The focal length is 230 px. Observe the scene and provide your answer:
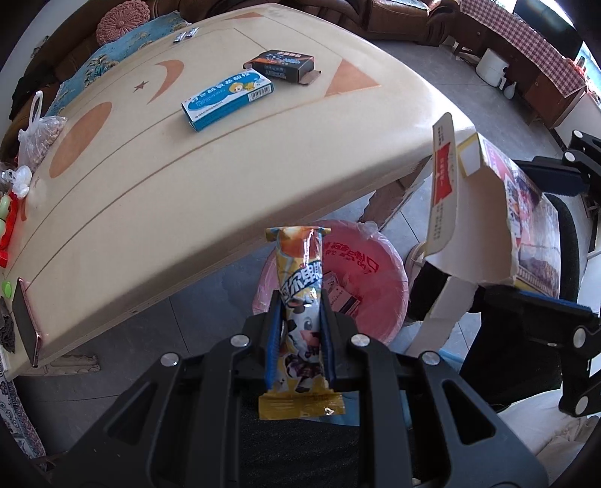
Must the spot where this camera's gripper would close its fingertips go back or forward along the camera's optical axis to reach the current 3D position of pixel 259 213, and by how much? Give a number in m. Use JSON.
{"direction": "forward", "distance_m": 0.077}

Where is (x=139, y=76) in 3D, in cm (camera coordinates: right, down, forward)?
(-36.3, -37.4, 32.1)

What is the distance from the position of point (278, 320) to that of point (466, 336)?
2.596 ft

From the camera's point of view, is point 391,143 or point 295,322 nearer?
point 295,322

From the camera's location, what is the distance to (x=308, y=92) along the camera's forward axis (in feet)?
0.86

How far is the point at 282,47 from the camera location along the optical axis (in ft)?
1.03

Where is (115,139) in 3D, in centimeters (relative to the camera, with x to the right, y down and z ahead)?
(-29.4, -16.3, 25.2)

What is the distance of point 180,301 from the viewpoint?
2.087 feet

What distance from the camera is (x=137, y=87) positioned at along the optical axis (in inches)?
11.87

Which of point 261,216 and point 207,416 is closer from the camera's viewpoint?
point 207,416

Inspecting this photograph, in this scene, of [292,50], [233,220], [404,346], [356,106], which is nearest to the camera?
[233,220]

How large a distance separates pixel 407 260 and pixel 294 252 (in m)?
0.61

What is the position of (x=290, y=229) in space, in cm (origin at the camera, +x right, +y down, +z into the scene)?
(-0.5, -0.6, 12.4)

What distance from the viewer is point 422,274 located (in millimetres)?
499

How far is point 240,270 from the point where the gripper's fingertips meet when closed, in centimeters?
56.8

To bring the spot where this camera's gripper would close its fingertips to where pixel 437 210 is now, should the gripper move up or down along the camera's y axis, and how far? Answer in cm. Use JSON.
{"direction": "up", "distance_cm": 4.4}

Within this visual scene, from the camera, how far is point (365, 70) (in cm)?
28.5

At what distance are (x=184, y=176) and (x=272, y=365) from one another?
0.22 metres

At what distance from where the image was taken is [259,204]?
0.687 ft

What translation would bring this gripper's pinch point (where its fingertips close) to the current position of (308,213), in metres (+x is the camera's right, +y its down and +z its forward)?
(0.008, -0.063, 0.103)

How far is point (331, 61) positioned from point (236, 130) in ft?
0.71

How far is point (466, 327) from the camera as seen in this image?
1.923 ft

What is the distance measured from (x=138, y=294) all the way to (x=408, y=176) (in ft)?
1.48

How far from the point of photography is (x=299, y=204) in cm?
21.7

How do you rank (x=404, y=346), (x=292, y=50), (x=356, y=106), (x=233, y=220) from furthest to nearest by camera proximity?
(x=404, y=346)
(x=292, y=50)
(x=356, y=106)
(x=233, y=220)

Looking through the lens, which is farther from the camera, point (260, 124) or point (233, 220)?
point (260, 124)

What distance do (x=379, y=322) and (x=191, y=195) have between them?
386 millimetres
